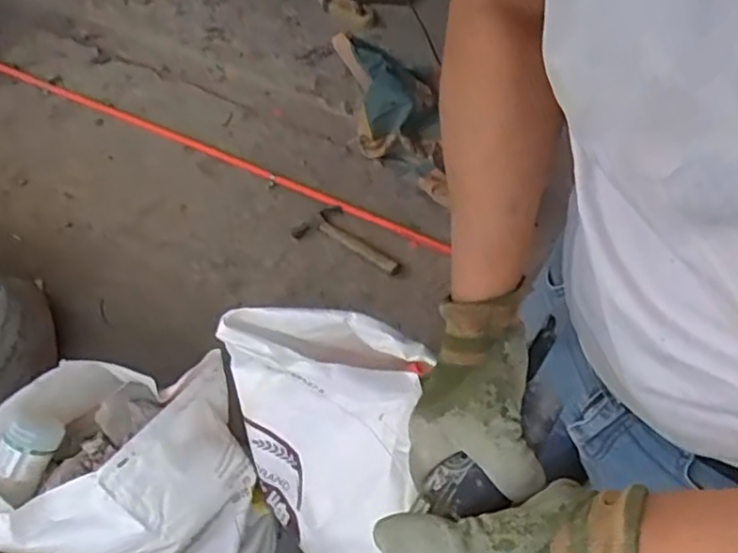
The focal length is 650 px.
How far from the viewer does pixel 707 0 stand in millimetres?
207

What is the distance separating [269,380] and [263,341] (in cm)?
10.9

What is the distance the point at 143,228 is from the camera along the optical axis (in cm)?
162.5

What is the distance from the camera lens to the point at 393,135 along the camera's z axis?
1.556 meters

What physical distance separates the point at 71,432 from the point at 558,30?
2.853ft

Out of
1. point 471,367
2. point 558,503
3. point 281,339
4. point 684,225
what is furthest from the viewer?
point 281,339

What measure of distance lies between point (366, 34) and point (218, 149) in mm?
572

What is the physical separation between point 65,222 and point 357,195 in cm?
71.1

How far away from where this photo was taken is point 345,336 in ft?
2.486

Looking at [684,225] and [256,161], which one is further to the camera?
[256,161]

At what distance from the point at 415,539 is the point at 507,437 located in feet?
0.270

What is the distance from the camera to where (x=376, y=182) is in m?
1.723

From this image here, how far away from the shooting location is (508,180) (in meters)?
0.423

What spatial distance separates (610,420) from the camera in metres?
0.563

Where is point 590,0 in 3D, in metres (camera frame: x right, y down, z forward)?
(0.083, -0.102, 0.247)

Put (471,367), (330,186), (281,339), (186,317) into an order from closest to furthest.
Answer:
1. (471,367)
2. (281,339)
3. (186,317)
4. (330,186)

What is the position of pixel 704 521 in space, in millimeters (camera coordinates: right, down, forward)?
(179, 131, 326)

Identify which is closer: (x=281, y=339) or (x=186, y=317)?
(x=281, y=339)

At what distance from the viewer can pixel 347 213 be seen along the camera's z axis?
162.7 centimetres

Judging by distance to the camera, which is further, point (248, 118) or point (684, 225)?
point (248, 118)

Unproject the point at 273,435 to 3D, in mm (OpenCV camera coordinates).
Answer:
(-123, 209, 834)

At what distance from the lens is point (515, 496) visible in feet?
1.285

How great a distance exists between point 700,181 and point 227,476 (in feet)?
2.379
